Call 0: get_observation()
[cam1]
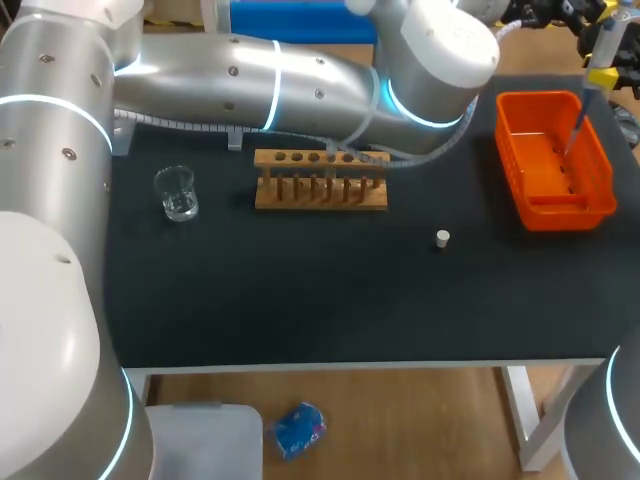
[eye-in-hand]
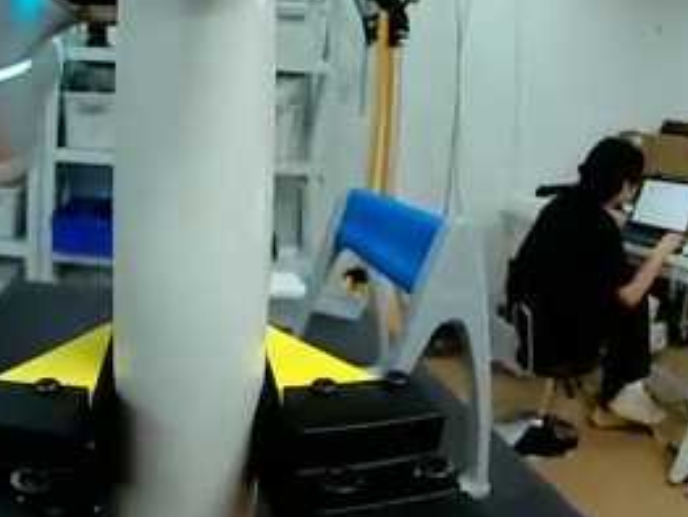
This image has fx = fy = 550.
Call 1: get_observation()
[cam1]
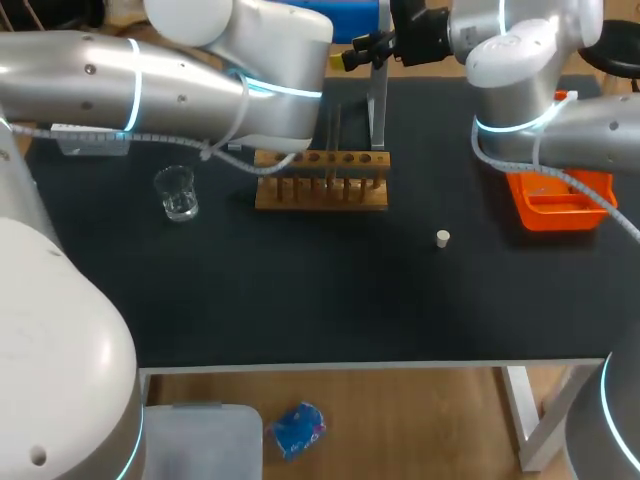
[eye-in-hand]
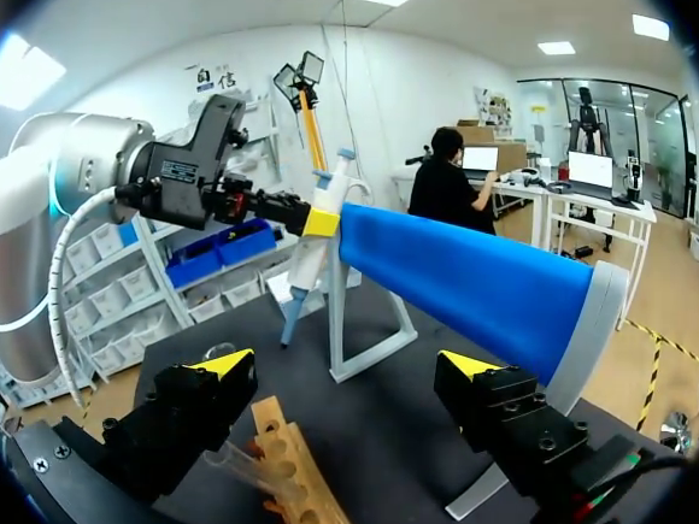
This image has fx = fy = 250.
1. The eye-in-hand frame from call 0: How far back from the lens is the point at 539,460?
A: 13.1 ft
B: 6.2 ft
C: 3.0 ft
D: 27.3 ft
B: 6.2 ft
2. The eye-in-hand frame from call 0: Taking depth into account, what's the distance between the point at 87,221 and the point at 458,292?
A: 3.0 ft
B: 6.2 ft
B: 6.2 ft
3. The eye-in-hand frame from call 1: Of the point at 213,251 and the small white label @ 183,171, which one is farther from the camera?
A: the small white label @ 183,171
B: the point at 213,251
B: the point at 213,251
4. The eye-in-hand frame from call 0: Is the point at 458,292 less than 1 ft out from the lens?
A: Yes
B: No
B: No
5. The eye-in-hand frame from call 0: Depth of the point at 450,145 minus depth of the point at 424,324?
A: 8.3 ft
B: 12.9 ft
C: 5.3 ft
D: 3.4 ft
A: 8.3 ft
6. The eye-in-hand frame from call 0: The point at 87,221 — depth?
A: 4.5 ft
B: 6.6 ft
B: 6.6 ft
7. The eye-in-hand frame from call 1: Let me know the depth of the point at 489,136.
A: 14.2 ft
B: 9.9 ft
B: 9.9 ft
